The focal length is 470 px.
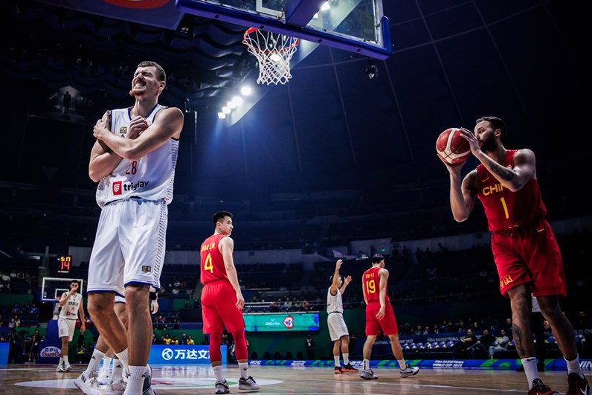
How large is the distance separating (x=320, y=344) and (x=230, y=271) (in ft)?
62.6

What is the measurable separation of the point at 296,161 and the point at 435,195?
8673mm

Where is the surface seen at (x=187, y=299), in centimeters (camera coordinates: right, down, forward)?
(-617, 578, 2650)

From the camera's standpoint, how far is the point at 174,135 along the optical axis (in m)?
3.27

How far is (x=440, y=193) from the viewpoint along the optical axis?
2864cm

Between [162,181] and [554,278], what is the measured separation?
121 inches

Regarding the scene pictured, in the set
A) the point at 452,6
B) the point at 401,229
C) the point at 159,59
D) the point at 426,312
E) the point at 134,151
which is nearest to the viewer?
the point at 134,151

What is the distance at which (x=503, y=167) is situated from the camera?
375 cm

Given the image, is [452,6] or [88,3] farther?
[452,6]

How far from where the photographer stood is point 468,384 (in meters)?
6.34

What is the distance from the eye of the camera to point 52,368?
41.5ft

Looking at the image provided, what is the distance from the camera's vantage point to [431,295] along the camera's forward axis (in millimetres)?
23566

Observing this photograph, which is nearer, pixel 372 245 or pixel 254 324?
pixel 254 324

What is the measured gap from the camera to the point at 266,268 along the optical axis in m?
30.3

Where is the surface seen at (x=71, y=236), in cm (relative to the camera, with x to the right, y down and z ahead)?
(-1458, 252, 2971)

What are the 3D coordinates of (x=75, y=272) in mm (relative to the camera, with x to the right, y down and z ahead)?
(-13443, 4579, 27953)

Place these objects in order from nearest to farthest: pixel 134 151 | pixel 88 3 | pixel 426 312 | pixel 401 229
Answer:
pixel 134 151 → pixel 88 3 → pixel 426 312 → pixel 401 229

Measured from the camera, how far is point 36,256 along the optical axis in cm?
2942

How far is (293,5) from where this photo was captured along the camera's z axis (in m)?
7.26

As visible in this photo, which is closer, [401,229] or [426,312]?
[426,312]

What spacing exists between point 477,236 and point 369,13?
22.0 metres

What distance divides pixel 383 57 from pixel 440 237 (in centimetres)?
2180

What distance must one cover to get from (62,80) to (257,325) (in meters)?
15.0
